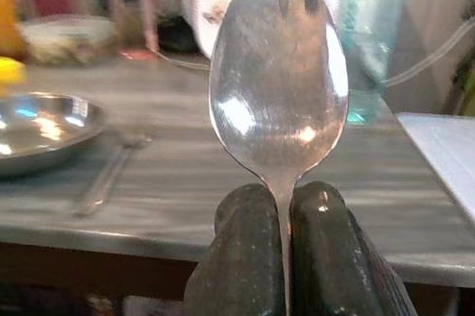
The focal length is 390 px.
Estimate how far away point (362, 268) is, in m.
0.062
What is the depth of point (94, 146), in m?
0.357
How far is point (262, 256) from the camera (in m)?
0.064
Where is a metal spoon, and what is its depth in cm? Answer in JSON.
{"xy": [280, 76], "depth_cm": 11.1}
